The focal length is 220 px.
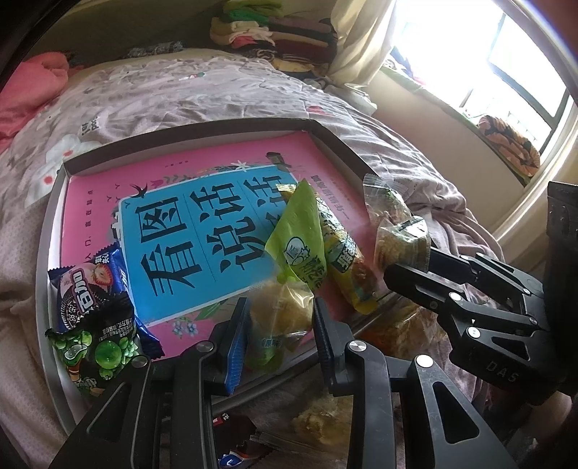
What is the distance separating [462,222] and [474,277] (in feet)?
0.807

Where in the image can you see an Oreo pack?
(86, 284)

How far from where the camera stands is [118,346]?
0.066 m

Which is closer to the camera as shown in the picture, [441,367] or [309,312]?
[309,312]

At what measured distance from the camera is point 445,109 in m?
1.020

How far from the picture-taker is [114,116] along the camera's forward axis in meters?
0.237

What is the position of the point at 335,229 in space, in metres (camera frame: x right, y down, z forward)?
(0.036, -0.013, 0.155)

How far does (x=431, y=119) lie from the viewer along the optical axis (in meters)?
1.135

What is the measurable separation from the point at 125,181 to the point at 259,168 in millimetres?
134

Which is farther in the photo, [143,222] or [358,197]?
[358,197]

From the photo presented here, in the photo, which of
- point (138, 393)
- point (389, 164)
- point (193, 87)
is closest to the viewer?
point (138, 393)

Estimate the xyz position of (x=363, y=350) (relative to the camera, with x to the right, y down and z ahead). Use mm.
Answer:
(30, 39, 74)

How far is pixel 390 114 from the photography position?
4.458 ft

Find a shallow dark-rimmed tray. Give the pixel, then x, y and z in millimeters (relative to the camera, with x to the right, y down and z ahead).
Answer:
(335, 139), at (62, -131, 243)

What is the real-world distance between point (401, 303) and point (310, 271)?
0.275 ft

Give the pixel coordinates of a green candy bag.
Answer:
(96, 350)

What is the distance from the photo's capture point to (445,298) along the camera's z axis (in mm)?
102

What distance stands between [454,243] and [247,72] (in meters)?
0.742

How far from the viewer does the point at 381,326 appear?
134 millimetres

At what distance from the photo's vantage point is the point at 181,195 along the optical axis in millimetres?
171
